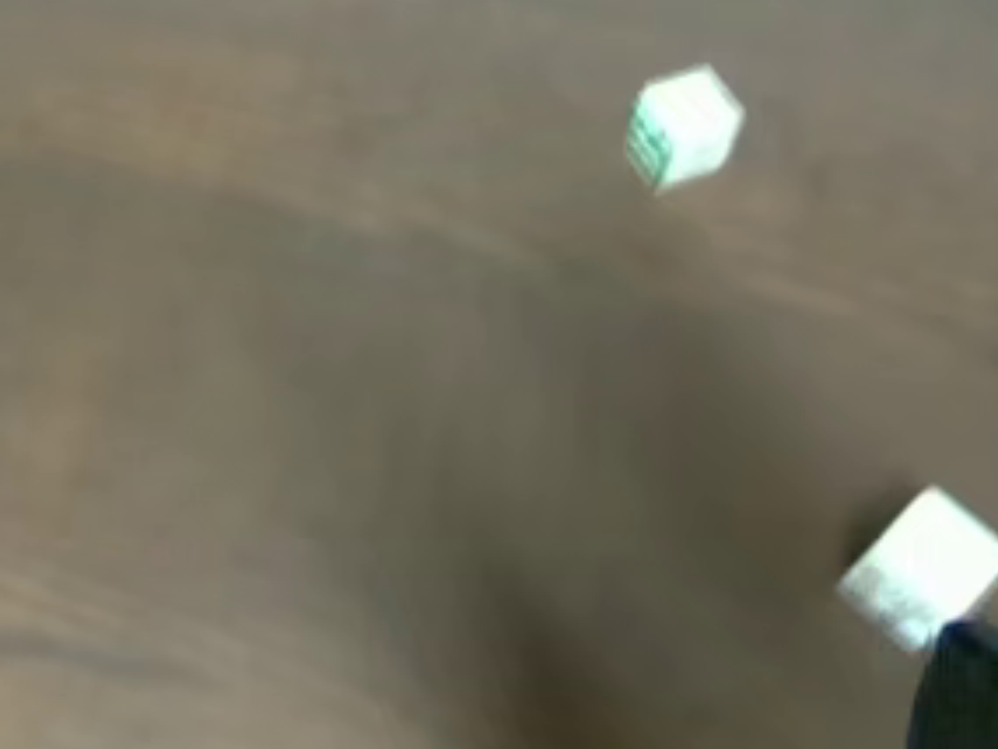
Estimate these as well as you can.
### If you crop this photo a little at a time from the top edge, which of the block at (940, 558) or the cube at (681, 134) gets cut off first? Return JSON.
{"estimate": "the cube"}

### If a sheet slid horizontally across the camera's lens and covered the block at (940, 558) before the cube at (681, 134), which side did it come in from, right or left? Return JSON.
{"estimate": "right"}

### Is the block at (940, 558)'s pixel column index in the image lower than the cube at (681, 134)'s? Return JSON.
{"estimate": "no"}

